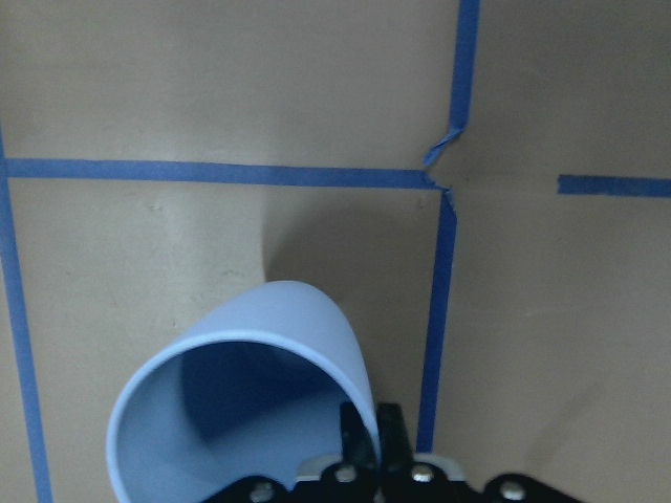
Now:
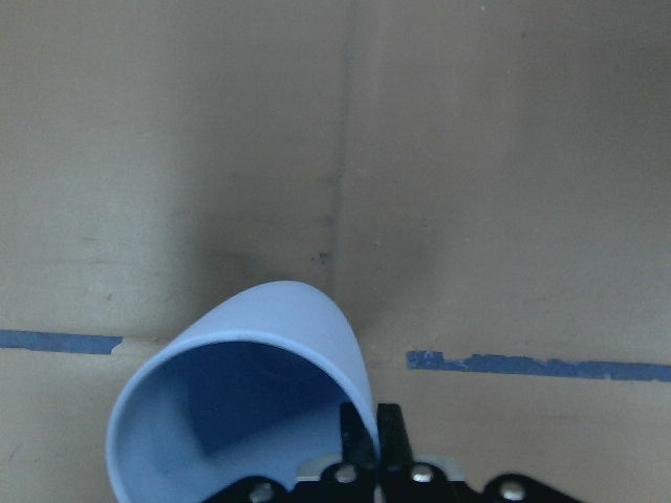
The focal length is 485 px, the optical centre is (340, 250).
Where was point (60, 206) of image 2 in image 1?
out of view
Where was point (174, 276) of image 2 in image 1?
out of view
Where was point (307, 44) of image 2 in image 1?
out of view
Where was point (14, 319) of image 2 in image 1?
[602, 164]
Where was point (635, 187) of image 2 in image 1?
out of view
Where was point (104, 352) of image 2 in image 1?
out of view
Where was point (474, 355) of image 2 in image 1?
out of view
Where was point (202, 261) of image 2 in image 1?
out of view
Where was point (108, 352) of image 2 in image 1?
out of view
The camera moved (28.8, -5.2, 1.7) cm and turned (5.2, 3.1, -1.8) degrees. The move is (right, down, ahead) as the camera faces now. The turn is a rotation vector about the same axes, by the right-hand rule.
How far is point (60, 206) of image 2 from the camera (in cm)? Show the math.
In image 1: out of view, so can't triangulate
Estimated depth ~ 23.5 cm
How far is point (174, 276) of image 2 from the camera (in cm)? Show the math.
In image 1: out of view, so can't triangulate
Estimated depth ~ 24.3 cm
